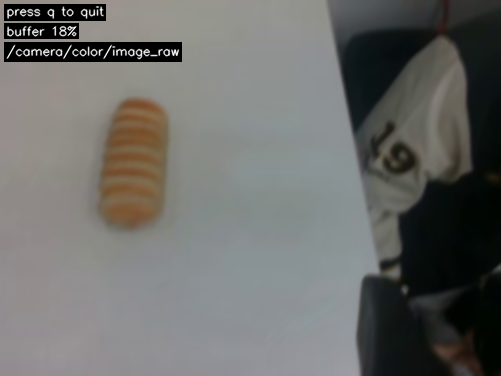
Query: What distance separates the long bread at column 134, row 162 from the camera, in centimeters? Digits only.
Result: 47.0
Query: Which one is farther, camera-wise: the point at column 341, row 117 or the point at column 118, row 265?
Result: point at column 341, row 117
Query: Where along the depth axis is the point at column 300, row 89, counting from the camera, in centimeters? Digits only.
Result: 62.1
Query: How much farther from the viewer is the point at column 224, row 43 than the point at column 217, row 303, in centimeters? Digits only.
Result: 15.8
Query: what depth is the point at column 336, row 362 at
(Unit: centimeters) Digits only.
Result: 47.1
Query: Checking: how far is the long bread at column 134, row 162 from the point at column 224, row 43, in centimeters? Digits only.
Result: 24.2
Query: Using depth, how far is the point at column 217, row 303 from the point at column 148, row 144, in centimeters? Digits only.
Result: 17.4
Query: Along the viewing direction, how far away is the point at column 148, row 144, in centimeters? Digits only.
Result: 48.4
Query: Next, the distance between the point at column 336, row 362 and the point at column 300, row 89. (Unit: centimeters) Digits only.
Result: 33.7
